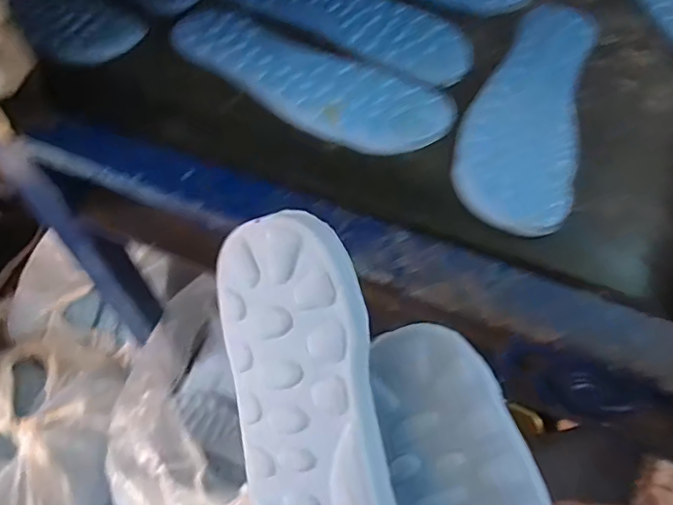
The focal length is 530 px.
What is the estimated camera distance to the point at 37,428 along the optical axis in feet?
2.504

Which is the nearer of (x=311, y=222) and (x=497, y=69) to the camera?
(x=311, y=222)

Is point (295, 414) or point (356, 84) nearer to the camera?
point (295, 414)

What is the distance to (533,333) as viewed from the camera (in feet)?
1.016

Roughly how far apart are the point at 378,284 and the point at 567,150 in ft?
0.599

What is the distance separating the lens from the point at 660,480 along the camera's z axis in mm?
372

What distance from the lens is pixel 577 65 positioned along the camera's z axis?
1.443 feet

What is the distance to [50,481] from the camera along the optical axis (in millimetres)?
745

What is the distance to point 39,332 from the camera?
88.0cm

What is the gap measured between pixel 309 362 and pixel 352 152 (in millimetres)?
247

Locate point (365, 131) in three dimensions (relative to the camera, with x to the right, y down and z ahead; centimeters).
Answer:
(2.2, -9.3, 40.2)

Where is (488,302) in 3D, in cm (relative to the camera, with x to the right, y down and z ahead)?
(9.2, 3.0, 32.0)

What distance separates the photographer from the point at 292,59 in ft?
1.482

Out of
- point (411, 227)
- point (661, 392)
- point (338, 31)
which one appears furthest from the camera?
point (338, 31)

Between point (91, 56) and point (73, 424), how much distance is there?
0.556 meters

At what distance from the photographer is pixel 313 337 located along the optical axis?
171 mm

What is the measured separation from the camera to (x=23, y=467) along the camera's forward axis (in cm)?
74.8

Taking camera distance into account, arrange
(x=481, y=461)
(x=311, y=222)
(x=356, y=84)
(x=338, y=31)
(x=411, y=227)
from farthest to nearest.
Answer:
(x=338, y=31), (x=356, y=84), (x=411, y=227), (x=481, y=461), (x=311, y=222)

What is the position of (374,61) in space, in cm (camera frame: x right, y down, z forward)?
(3.2, -16.4, 44.5)

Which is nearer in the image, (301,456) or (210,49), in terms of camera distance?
(301,456)

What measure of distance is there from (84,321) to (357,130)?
676 millimetres

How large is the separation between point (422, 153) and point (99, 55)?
29.7cm

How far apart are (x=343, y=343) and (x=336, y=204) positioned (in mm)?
212
